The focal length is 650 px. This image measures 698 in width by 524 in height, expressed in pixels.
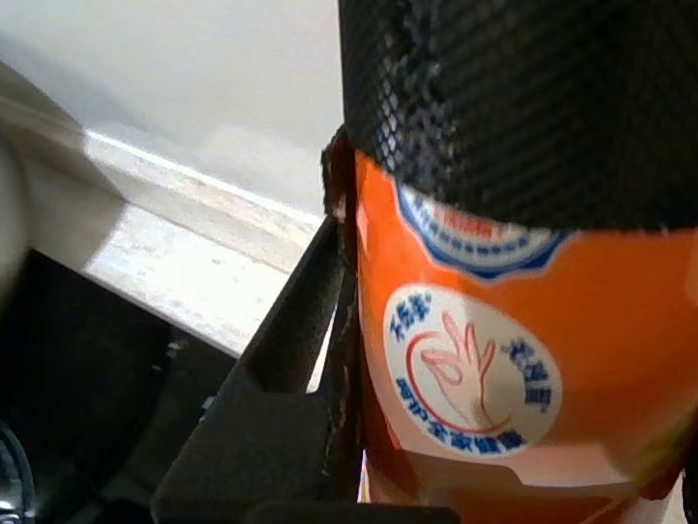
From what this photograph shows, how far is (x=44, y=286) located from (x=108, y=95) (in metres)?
0.124

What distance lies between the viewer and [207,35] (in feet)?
0.904

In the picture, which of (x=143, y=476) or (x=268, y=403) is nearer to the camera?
(x=268, y=403)

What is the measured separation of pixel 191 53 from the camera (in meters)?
0.293

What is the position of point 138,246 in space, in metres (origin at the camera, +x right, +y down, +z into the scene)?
(-0.127, -0.010, 0.424)

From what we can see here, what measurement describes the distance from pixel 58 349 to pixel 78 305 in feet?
0.093

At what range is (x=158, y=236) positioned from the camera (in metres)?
0.425

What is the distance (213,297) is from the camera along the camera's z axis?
38.2 centimetres

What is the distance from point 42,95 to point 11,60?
0.083 feet

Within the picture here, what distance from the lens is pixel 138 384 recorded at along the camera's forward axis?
0.358 meters

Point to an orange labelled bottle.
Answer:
(551, 363)

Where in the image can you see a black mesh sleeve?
[591,36]

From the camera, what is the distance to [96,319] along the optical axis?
39.1 centimetres

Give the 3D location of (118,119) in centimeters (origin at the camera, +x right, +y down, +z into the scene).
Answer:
(-12.9, -8.1, 38.9)

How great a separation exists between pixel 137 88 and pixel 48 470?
0.630ft

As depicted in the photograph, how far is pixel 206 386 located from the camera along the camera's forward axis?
1.133ft

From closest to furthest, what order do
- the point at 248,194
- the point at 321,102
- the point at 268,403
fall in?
the point at 268,403, the point at 321,102, the point at 248,194

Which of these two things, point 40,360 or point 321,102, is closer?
point 321,102

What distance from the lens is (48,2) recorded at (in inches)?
13.13
